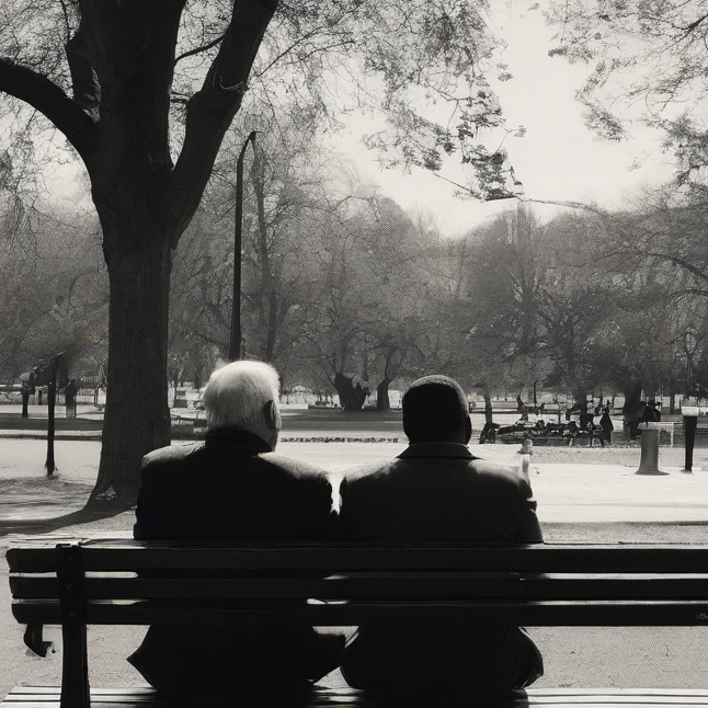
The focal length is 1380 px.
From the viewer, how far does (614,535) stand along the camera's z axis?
12749 millimetres

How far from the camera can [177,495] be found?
13.3 ft

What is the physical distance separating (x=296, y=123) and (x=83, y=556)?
16007 millimetres

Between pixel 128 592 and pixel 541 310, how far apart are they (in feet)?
195

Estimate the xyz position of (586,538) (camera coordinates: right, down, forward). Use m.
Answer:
(2.04, 1.62, 11.98)

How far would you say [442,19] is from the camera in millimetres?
17202

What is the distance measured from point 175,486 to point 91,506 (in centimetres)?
1141

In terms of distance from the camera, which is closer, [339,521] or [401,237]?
[339,521]

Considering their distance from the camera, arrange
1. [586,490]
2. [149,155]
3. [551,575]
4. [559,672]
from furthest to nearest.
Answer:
[586,490], [149,155], [559,672], [551,575]

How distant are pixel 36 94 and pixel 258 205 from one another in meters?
39.2

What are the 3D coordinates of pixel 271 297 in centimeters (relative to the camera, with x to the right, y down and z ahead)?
(-330, -225, 5561)

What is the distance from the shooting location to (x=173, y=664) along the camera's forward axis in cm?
392

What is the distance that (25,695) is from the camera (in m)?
4.07

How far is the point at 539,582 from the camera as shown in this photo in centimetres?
367

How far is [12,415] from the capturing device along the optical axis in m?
71.0

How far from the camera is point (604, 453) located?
134 ft

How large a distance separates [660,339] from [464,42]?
38303 millimetres

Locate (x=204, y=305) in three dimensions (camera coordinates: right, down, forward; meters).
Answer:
(-5.78, -1.88, 53.92)

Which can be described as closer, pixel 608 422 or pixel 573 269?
pixel 608 422

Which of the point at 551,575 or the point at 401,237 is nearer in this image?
the point at 551,575

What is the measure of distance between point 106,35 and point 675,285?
131ft

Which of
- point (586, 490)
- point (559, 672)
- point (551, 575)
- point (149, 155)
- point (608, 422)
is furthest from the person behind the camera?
point (608, 422)

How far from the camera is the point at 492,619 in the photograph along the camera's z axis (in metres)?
3.68
